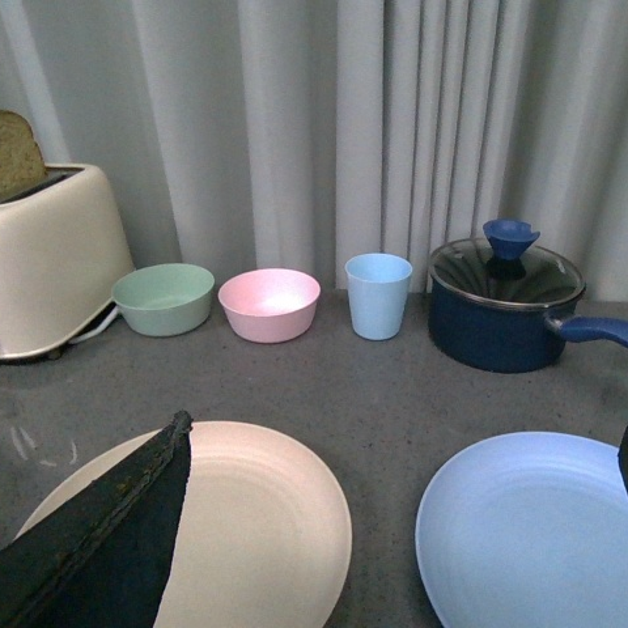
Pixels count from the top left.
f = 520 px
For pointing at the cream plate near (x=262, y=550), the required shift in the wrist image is down.
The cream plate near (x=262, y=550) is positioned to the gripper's left.
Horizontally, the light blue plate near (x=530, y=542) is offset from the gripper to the right.
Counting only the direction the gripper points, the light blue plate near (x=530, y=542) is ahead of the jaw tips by 0.167m.
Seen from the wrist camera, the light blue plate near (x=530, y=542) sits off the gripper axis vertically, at 0.255m down.
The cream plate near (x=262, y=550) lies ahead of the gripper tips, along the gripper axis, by 0.154m.
